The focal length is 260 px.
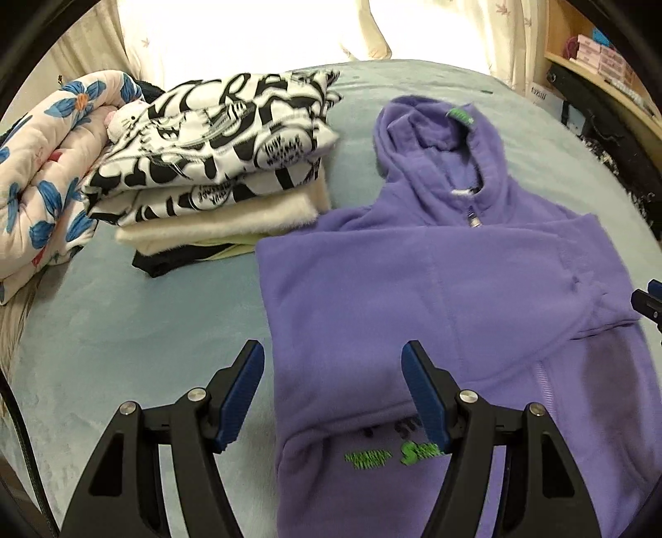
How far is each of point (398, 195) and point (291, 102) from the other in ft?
0.53

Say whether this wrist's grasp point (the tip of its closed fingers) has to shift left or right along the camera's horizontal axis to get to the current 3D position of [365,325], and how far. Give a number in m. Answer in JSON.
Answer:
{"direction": "right", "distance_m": 0.030}

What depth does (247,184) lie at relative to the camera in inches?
8.45

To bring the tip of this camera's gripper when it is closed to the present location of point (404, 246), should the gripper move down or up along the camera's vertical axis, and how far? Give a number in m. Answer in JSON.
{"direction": "up", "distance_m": 0.068}

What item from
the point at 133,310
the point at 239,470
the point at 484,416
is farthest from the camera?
the point at 133,310

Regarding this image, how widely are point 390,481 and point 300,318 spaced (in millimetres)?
157

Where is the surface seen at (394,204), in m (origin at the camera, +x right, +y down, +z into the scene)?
(0.073, -0.087, 0.278)

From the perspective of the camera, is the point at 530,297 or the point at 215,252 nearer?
the point at 530,297

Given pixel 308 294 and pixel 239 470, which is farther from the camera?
pixel 308 294

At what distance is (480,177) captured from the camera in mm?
279

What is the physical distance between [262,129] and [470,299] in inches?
9.55

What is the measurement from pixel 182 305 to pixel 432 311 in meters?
0.26

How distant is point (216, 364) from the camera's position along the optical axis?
213mm

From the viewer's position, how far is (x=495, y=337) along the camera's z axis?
0.19 meters

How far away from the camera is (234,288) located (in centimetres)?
25.5

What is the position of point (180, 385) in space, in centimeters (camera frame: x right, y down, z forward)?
(-14.7, 10.3, 20.6)

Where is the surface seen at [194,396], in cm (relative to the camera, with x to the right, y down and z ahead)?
(-4.5, 3.8, 7.0)

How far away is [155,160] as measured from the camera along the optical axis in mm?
182

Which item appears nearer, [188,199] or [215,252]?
[188,199]

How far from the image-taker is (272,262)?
0.25m

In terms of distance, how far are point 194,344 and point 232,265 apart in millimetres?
98

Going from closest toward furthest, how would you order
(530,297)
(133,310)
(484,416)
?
(484,416), (530,297), (133,310)

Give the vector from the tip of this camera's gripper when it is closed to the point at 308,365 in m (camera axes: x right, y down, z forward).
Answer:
(-0.017, 0.033, 0.068)

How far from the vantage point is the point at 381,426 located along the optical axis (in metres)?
0.17

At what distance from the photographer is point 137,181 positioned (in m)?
0.18

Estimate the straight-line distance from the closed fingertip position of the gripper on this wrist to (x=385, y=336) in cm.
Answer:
8.4

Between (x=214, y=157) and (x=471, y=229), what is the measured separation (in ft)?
0.89
